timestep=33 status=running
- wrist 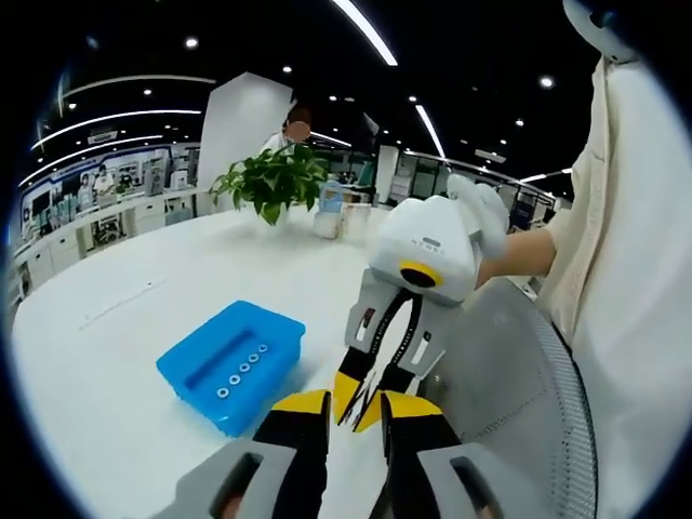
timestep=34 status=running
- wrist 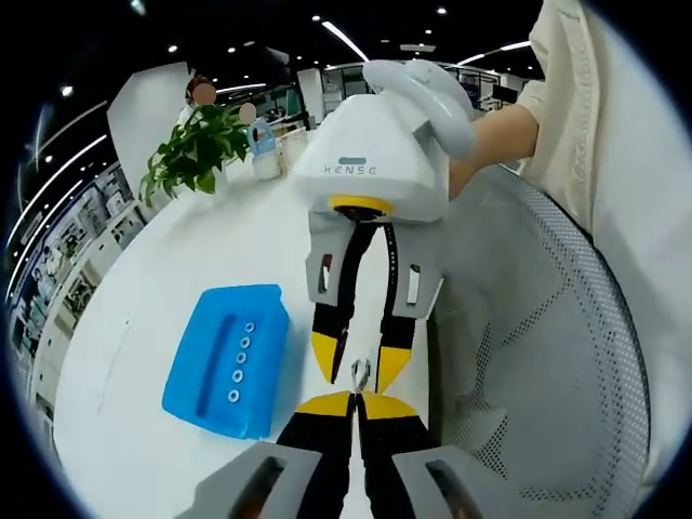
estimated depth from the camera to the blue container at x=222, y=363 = 23.1 cm.
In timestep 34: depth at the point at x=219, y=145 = 45.8 cm.
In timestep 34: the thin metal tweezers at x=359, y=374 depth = 21.6 cm.
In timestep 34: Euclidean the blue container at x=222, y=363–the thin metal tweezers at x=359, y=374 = 16.9 cm.
